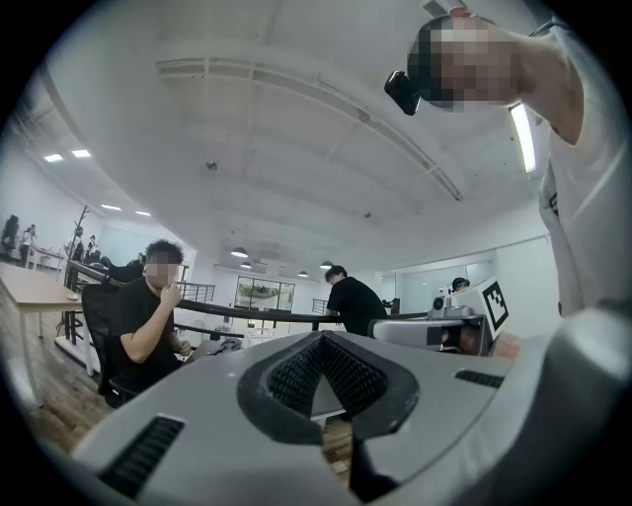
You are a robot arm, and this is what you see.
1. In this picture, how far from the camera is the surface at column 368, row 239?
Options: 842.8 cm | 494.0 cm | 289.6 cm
494.0 cm
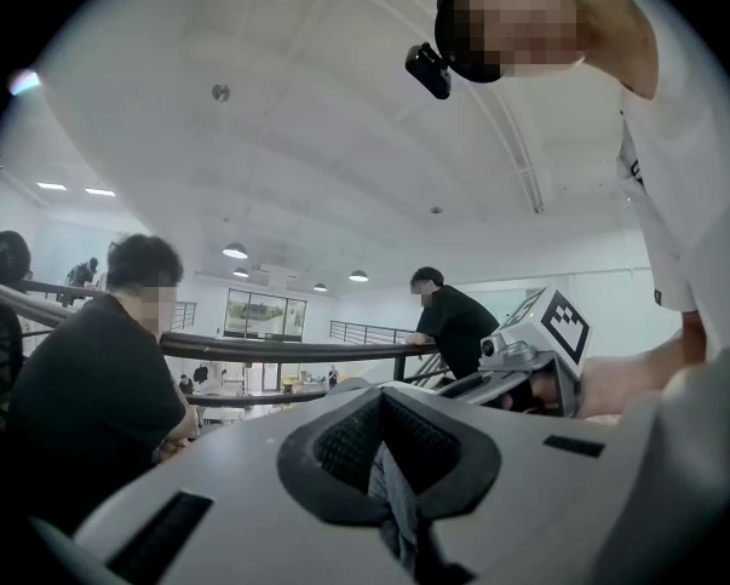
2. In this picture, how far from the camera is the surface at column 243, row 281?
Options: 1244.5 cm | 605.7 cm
605.7 cm
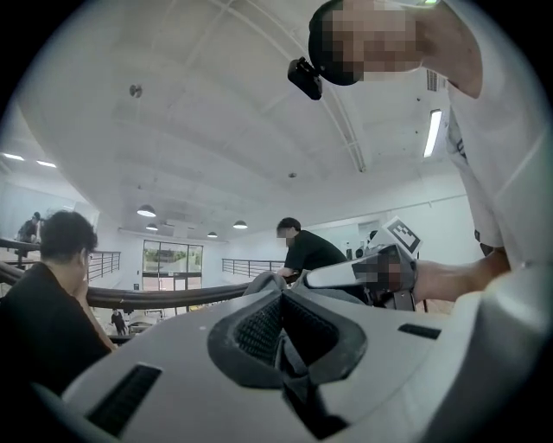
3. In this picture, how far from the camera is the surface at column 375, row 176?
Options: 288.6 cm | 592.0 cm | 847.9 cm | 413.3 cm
288.6 cm
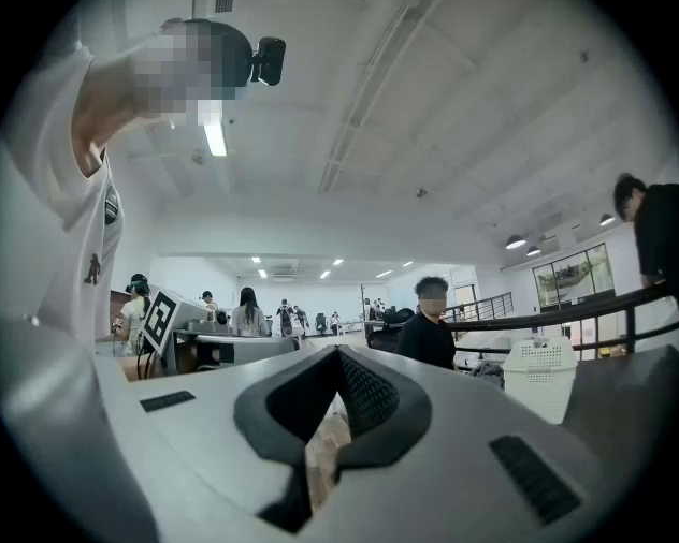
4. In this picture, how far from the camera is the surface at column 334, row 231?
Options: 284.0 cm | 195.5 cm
284.0 cm
